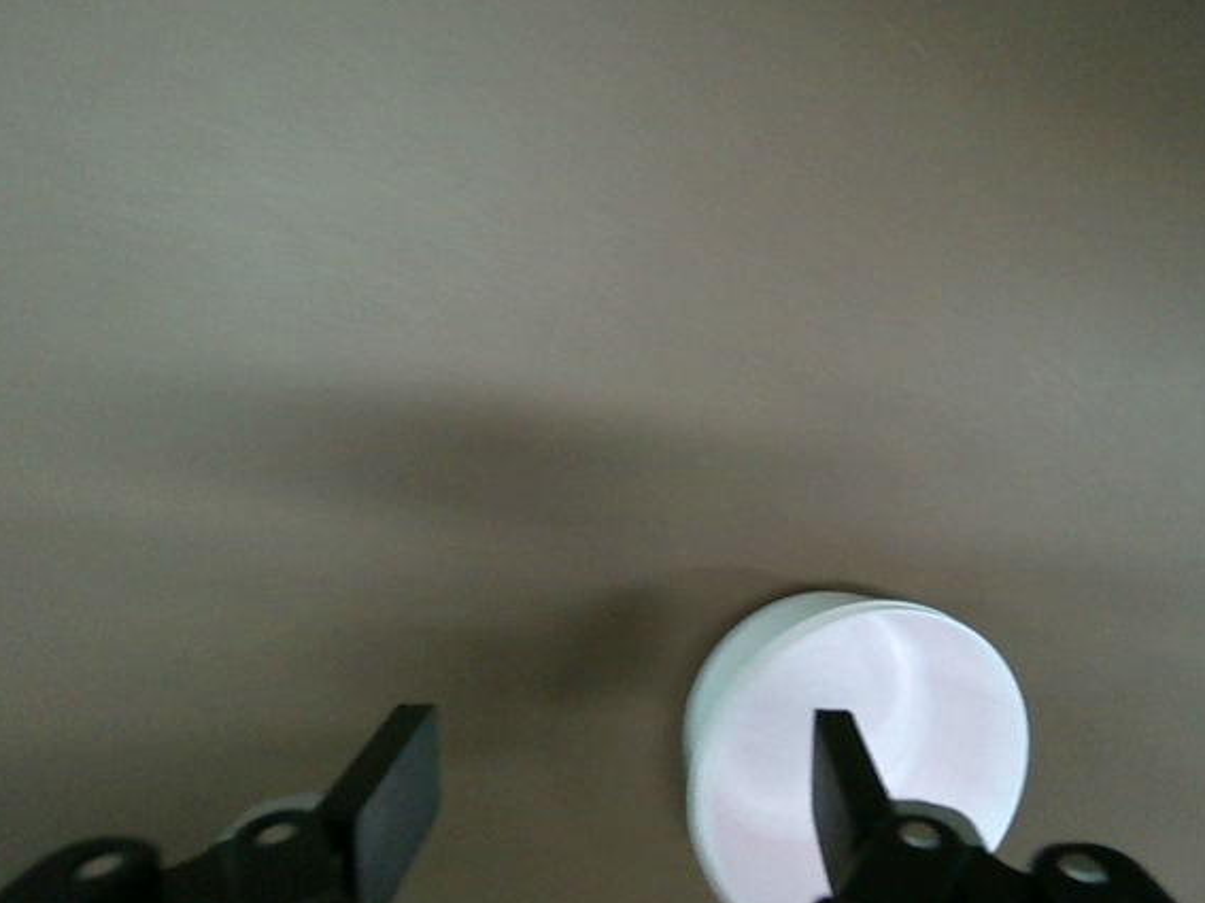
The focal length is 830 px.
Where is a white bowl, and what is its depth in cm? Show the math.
Position in the image: (931, 695)
Endpoints: (690, 802), (1012, 675)
Size in the image = sqrt((1012 - 690)**2 + (802 - 675)**2) = 346 px
Actual size ~ 12.4 cm
Depth = focal length * actual size / size in the image = 830 * 12.4 / 346 = 29.7 cm
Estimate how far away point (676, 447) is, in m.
0.286
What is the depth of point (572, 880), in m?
0.304
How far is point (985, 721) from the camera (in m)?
0.305
